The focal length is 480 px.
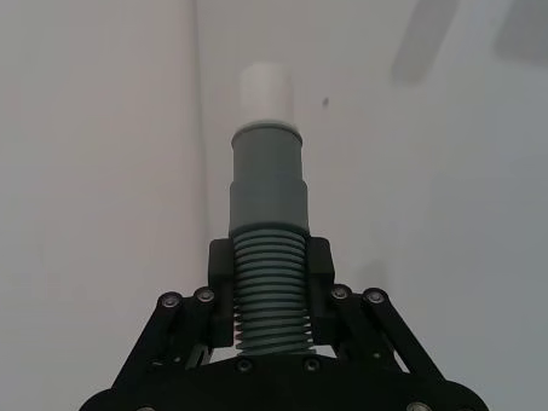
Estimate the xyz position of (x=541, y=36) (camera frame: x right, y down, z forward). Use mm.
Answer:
(138, -87, 250)

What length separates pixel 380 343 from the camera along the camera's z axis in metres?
0.136

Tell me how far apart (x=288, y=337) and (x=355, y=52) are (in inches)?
9.14

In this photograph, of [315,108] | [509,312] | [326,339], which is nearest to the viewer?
[326,339]

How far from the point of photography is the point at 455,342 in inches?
9.12

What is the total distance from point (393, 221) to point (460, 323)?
65 millimetres

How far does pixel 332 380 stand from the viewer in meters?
0.113

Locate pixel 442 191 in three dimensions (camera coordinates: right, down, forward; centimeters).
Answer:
(9.0, -0.8, 26.0)

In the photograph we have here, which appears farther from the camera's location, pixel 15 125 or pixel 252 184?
pixel 15 125

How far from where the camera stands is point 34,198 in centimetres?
36.3

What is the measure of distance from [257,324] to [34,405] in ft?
0.866

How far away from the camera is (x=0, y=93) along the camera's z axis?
14.44 inches

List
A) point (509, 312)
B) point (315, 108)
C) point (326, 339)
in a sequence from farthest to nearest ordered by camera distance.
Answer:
point (315, 108) → point (509, 312) → point (326, 339)

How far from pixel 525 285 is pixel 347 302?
0.380 feet

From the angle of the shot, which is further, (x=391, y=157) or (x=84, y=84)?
(x=84, y=84)

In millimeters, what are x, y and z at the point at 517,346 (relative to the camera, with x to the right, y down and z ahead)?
(108, 63, 215)

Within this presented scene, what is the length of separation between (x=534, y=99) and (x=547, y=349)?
0.400ft

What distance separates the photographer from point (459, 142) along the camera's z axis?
0.263 metres

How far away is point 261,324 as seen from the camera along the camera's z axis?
15.2 centimetres

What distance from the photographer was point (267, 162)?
0.179m

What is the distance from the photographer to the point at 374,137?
297 mm

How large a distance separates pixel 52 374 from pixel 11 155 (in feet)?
0.556
